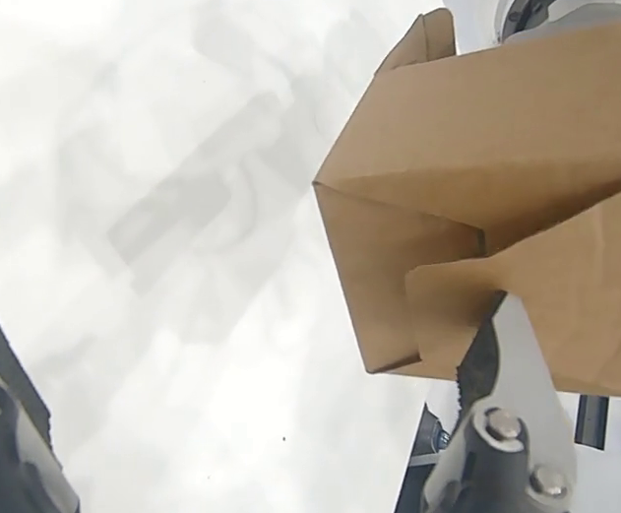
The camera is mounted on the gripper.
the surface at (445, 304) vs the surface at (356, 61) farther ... the surface at (356, 61)
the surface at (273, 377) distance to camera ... 0.323 metres
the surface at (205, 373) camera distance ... 0.275 metres
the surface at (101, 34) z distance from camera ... 0.236 metres
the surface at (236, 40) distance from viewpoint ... 0.317 metres
